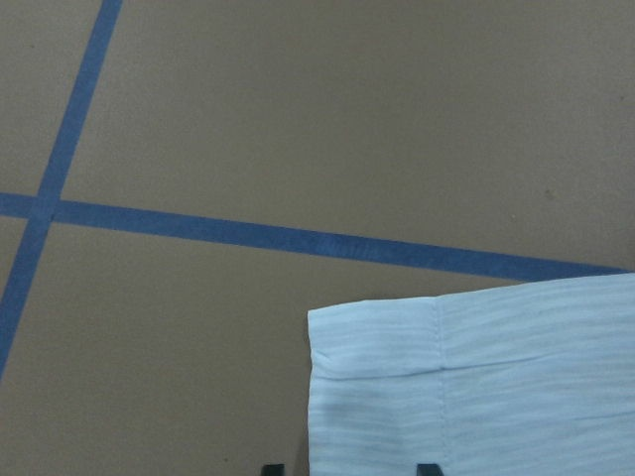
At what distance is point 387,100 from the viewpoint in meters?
0.204

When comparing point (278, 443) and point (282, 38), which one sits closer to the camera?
point (278, 443)

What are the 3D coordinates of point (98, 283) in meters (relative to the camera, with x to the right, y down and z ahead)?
(-0.087, 0.017, 0.183)

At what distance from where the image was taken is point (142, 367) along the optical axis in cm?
17.2

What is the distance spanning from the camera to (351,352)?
16.9 centimetres

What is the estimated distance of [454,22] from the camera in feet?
0.710

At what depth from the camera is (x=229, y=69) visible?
212mm

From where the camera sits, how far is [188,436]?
0.539 ft

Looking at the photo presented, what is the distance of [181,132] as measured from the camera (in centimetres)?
20.2

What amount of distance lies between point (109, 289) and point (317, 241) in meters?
0.084

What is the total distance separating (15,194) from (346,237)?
5.58 inches

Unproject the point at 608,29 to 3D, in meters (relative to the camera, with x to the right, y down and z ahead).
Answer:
(0.135, -0.098, 0.213)

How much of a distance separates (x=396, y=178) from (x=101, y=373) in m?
0.138

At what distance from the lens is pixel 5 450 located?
165mm

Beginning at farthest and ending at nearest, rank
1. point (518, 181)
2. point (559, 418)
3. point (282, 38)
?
point (282, 38) → point (518, 181) → point (559, 418)

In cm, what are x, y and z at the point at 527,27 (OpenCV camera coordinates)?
(9.8, -10.0, 21.4)

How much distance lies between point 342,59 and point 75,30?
5.10 inches

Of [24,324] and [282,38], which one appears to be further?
[282,38]

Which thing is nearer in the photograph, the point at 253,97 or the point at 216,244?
the point at 216,244

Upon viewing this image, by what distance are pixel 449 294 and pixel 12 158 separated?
7.64 inches

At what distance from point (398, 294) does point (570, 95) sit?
119 millimetres

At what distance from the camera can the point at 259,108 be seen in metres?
0.205

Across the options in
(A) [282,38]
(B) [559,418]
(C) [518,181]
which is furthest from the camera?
(A) [282,38]
